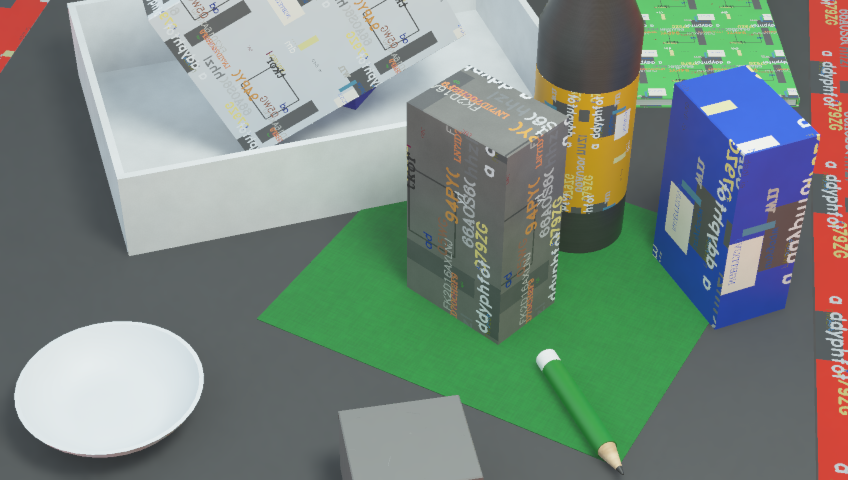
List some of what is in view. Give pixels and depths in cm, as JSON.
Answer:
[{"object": "box", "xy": [733, 194], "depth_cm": 108.6}, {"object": "marker", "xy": [579, 408], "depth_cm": 108.1}]

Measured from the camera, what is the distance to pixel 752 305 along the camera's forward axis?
116.2 centimetres

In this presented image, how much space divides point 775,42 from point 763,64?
40 millimetres

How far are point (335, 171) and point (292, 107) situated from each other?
81mm

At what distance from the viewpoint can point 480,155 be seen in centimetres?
105.8

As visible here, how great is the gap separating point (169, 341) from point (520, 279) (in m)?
0.252

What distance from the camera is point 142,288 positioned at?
119.5 centimetres

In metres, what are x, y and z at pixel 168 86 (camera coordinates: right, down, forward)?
(-0.225, -0.135, 1.396)

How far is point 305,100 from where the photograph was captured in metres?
1.283

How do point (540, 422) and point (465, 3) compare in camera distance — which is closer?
point (540, 422)

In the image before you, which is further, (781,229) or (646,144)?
(646,144)

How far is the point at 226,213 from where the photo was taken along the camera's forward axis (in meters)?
1.228

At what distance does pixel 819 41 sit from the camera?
8.618 ft

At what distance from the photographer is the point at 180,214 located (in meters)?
1.214

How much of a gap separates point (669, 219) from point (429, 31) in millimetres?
252

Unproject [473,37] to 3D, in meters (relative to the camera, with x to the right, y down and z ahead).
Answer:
(0.046, -0.187, 1.459)

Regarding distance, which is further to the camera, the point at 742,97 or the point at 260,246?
the point at 260,246

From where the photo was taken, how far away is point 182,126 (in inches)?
53.14
